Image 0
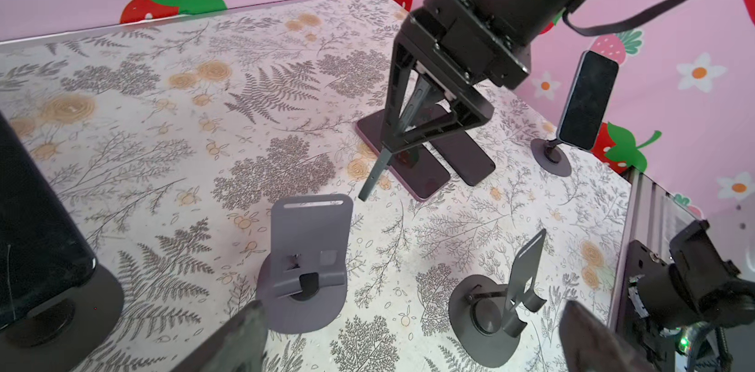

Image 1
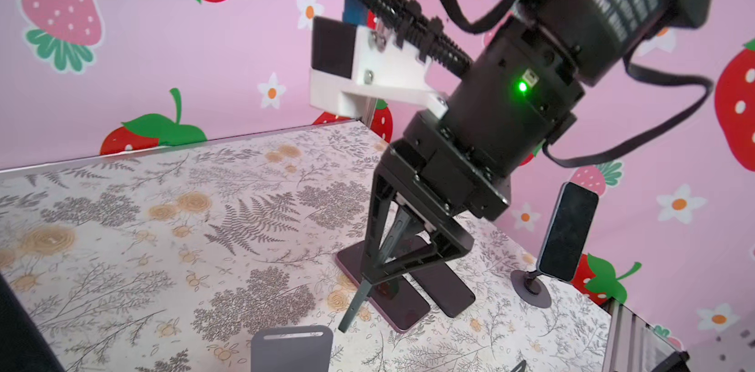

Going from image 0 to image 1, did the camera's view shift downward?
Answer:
no
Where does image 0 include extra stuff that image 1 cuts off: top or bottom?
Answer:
bottom
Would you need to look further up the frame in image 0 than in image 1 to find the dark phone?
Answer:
yes
